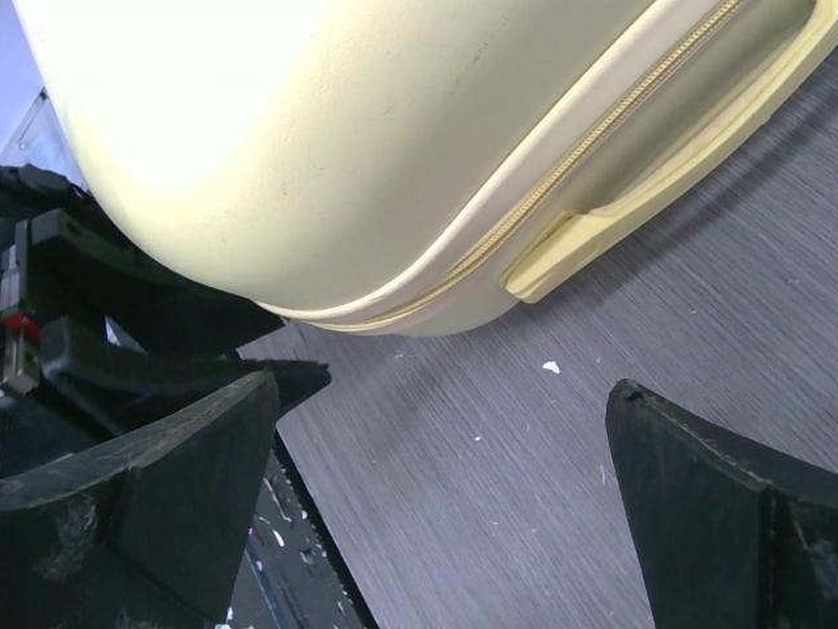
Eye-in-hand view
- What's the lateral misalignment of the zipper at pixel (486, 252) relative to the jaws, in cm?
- 1.7 centimeters to the right
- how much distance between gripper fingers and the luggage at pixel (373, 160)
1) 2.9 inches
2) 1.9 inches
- 1
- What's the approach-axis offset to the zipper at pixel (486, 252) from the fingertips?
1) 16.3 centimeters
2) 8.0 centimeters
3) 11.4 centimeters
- 2
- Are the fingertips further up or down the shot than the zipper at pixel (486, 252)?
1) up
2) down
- 2
